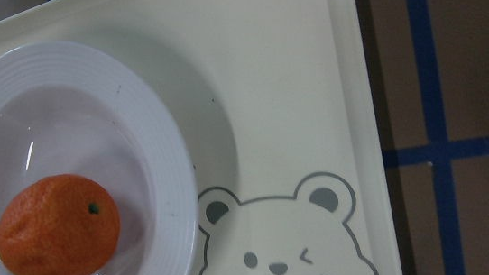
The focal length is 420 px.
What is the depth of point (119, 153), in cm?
30.3
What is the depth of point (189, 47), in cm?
27.8
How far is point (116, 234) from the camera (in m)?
0.28
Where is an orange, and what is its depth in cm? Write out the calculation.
Position in the image: (59, 229)
Edge pixels: (2, 263), (112, 200)
Apparent size = √((112 - 2)² + (263 - 200)²) = 127 px
Actual size ≈ 7.8 cm
Distance = focal length × actual size / apparent size = 420 × 7.8 / 127 = 25.8 cm
